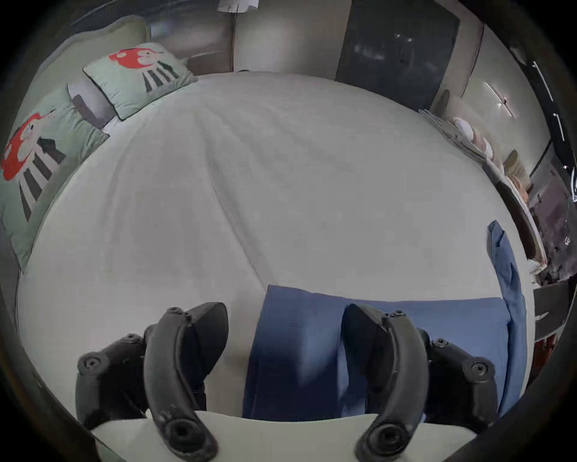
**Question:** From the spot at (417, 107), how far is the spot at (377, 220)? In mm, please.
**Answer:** My estimate is 1220mm.

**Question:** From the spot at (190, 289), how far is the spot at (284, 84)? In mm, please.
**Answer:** My estimate is 599mm.

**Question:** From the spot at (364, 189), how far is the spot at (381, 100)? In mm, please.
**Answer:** My estimate is 688mm.

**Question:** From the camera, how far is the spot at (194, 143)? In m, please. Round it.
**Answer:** Around 0.19m.

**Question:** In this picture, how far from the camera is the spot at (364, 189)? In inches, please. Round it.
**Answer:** It's about 7in away.

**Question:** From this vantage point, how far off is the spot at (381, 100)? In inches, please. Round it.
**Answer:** 20in from the camera.

